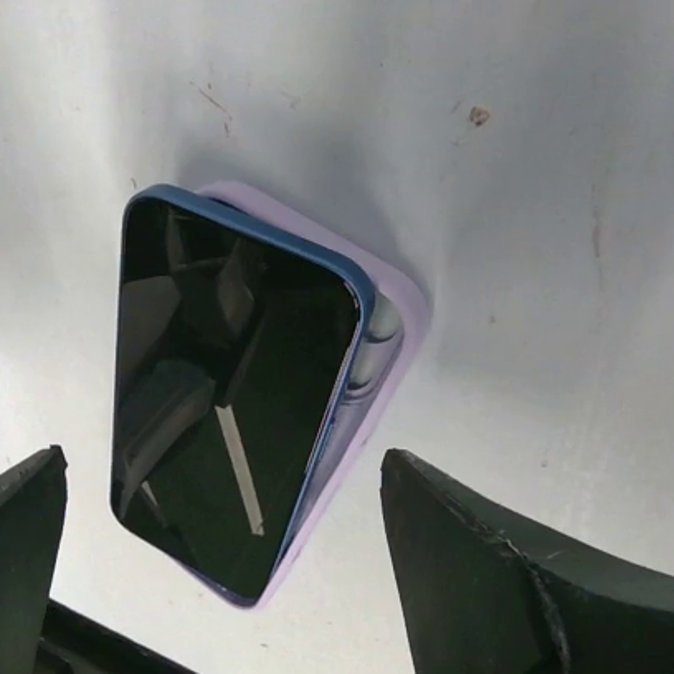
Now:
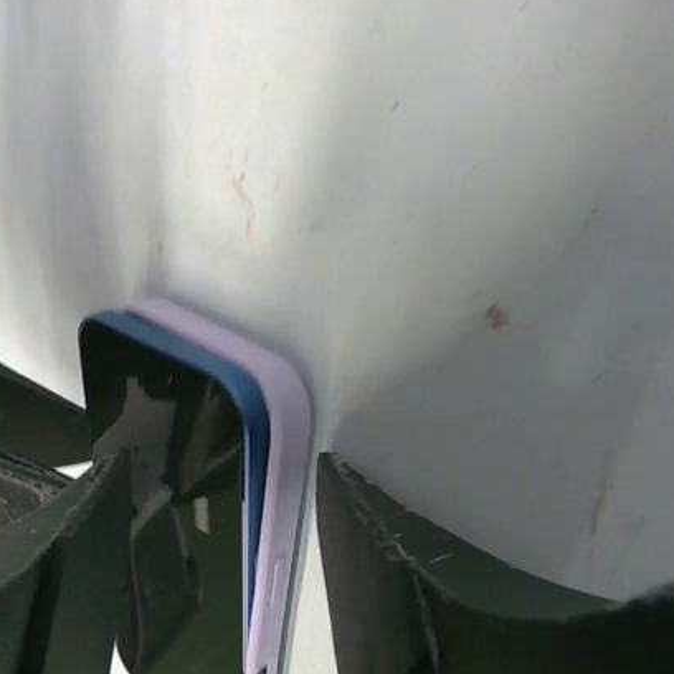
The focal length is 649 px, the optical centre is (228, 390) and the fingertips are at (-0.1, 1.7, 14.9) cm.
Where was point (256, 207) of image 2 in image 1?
[231, 107]
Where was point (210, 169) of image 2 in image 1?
[172, 90]
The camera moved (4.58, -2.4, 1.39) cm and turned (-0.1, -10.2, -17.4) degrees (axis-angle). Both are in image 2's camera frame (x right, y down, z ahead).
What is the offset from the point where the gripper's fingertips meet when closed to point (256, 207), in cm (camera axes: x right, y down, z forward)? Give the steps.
Match in image 1: (231, 107)
Lens distortion: small
Corrected for the turn = (231, 107) rotated by (0.1, 10.2, 17.4) degrees = (434, 130)
Disparity in x = 434 - 256 = 178 px
Pixels from centre = 434 - 228 = 206 px
Depth = (focal length * move right - pixels from centre * move ahead) / disparity = (649 * 4.58 - 206 * 1.39) / 178 = (2972.42 - 286.34) / 178 = 2686.08 / 178 = 15.1 cm
Right of the camera = (x - centre x) * depth / focal length = (256 - 228) * 15.1 / 649 = 0.7 cm
Down from the camera = (y - centre y) * depth / focal length = (207 - 390) * 15.1 / 649 = -4.3 cm
Offset = (right, down, depth) - fingertips = (0.7, -4.3, 15.1) - (-0.1, 1.7, 14.9) = (0.8, -6.0, 0.2) cm
Is that point where the fingertips would close? no
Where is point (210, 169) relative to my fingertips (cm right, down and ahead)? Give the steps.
Match in image 1: (172, 90)
Lens distortion: small
Corrected for the turn = (172, 90) rotated by (0.1, 10.2, 17.4) degrees = (380, 99)
Disparity in x = 380 - 210 = 170 px
Pixels from centre = 380 - 228 = 152 px
Depth = (focal length * move right - pixels from centre * move ahead) / disparity = (649 * 4.58 - 152 * 1.39) / 170 = (2972.42 - 211.28) / 170 = 2761.14 / 170 = 16.2 cm
Right of the camera = (x - centre x) * depth / focal length = (210 - 228) * 16.2 / 649 = -0.4 cm
Down from the camera = (y - centre y) * depth / focal length = (169 - 390) * 16.2 / 649 = -5.5 cm
Offset = (right, down, depth) - fingertips = (-0.4, -5.5, 16.2) - (-0.1, 1.7, 14.9) = (-0.3, -7.2, 1.3) cm
Is that point where the fingertips would close? no
